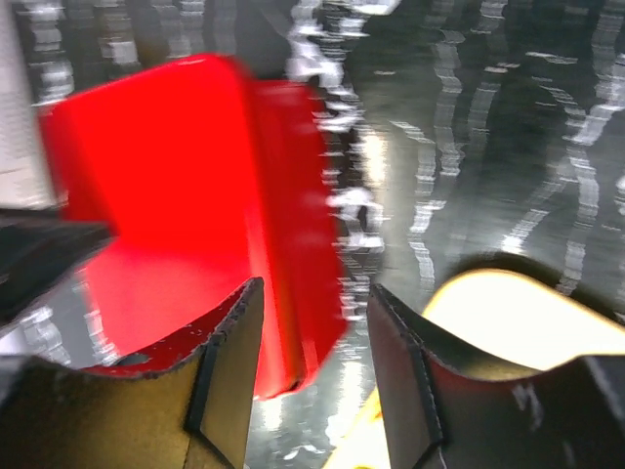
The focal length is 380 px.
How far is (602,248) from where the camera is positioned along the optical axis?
18.3 centimetres

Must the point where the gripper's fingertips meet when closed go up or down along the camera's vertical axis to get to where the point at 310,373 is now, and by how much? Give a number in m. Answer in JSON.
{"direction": "down", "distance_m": 0.057}

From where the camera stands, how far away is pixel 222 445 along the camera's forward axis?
0.289 feet

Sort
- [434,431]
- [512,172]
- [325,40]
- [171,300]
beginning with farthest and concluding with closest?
[171,300] → [325,40] → [512,172] → [434,431]

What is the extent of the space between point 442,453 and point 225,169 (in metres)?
0.152

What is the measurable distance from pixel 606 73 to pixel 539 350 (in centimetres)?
14.1

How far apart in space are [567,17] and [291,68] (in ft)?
0.454

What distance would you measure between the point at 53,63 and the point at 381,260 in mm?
326

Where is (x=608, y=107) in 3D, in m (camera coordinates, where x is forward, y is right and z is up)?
(0.165, 0.127, 0.057)

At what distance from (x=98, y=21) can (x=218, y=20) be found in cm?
11.7

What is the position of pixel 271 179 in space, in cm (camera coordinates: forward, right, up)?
(18.3, -2.1, 2.8)

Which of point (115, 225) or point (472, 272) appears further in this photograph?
point (115, 225)

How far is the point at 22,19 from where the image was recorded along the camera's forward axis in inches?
12.81

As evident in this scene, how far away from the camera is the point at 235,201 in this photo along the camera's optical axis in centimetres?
18.7

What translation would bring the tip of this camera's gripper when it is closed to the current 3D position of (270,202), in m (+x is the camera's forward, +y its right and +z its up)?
(0.032, -0.020, 0.036)

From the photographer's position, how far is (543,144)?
180 millimetres

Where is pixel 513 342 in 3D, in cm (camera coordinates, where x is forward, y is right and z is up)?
(21.6, 11.2, -5.9)

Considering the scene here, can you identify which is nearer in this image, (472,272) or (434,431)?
(434,431)

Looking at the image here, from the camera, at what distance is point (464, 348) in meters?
0.083

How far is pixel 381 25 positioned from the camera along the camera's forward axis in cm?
19.6

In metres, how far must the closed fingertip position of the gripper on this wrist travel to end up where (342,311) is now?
0.114

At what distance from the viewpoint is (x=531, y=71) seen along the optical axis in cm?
17.3

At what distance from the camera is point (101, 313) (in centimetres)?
29.0

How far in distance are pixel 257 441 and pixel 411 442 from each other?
34.8 centimetres

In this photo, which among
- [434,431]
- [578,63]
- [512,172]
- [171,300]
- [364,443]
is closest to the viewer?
[434,431]

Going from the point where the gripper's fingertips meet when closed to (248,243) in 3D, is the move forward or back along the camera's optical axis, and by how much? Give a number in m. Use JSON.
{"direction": "forward", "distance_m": 0.040}

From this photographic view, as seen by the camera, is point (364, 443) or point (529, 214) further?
point (364, 443)
